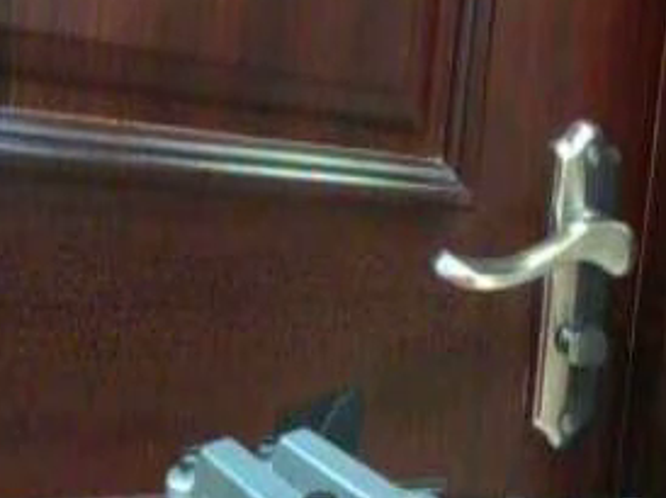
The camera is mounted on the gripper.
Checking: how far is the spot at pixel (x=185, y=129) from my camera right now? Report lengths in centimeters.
43.1

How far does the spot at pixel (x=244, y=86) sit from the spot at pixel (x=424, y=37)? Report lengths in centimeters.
10.0

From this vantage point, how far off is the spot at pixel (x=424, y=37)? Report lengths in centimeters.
44.4

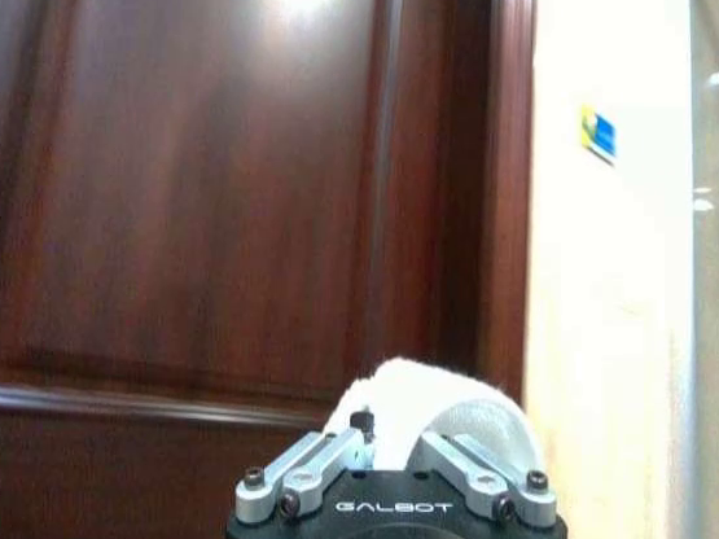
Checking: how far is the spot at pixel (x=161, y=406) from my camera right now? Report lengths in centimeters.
48.7

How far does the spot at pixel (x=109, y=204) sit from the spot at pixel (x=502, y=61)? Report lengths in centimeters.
59.3

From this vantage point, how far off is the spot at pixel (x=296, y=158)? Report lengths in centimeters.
59.8

